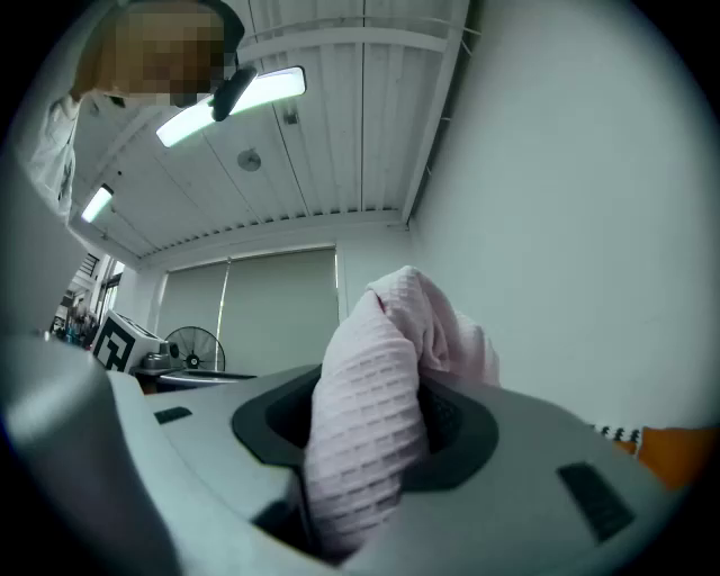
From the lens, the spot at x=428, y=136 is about 1.13 m away.
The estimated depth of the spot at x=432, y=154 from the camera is 1.42 m.
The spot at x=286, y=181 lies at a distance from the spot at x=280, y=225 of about 0.69 m.
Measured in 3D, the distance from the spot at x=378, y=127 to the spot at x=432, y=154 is 0.61 m.
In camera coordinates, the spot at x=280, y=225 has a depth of 2.19 m.
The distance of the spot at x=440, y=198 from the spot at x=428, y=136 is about 0.58 m.
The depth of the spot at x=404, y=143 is 1.37 m.
